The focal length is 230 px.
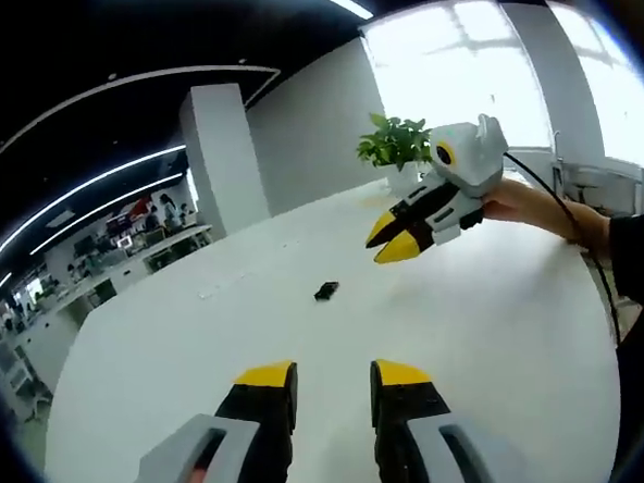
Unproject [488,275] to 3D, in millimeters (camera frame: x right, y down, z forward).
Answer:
(204, 38, 228)

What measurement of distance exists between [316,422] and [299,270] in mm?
287

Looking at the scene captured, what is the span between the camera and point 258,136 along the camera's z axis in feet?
10.429

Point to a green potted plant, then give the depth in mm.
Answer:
(395, 143), 849 mm

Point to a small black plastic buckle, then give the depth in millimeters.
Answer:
(326, 292), 295 millimeters

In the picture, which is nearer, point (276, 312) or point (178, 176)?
point (276, 312)

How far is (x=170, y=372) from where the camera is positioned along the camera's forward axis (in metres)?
0.188

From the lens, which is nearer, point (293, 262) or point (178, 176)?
point (293, 262)

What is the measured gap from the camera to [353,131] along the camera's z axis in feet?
7.632

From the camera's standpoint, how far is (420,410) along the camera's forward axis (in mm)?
59

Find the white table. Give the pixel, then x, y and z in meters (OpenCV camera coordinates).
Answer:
[490, 342], at (0.136, 0.079, 0.138)

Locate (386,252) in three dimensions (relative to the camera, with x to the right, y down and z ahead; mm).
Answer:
(67, 11, 234)

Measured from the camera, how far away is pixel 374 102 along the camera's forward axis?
81.47 inches

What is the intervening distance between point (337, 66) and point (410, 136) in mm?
2030

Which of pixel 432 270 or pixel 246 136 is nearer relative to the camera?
pixel 432 270

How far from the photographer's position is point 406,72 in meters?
1.795

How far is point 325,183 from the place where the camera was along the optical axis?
9.128 feet

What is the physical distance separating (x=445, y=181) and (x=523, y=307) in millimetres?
162

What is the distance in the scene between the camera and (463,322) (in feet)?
0.572

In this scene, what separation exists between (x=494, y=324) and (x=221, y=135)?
3002mm
